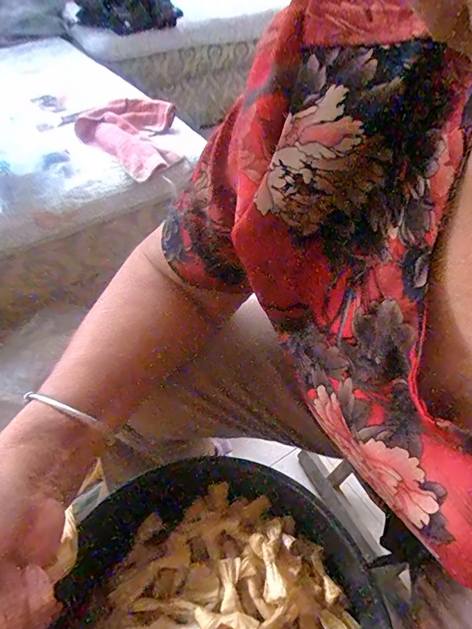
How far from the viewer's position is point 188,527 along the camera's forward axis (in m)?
0.440

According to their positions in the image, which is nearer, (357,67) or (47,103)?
(357,67)

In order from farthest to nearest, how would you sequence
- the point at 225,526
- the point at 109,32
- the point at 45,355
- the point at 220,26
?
the point at 220,26 > the point at 109,32 > the point at 45,355 > the point at 225,526

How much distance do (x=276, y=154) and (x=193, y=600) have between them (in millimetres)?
406

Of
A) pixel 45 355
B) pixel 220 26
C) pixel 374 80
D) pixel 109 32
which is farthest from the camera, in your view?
pixel 220 26

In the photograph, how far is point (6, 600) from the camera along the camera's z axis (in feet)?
0.608

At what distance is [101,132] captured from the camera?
76.4cm

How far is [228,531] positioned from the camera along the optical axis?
1.413 ft

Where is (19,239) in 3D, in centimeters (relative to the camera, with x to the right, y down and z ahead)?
(-36.3, -12.5, 66.7)

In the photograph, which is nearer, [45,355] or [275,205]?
[275,205]

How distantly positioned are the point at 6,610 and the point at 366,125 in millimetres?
272

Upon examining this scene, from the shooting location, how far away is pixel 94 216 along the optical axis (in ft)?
2.317

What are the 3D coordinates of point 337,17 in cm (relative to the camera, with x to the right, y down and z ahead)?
(4.4, -12.7, 17.0)

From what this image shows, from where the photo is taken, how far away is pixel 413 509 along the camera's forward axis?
8.29 inches

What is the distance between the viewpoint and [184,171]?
2.497ft

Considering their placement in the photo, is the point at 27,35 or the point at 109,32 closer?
the point at 27,35

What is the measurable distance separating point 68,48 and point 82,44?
63 millimetres

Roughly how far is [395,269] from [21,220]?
0.652 m

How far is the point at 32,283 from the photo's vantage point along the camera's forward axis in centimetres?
71.5

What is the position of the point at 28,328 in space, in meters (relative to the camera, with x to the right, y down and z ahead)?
(-0.408, 0.027, 0.784)

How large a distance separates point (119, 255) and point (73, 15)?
1.242 meters

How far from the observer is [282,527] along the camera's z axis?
0.417 metres

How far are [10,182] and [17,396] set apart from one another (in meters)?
0.347
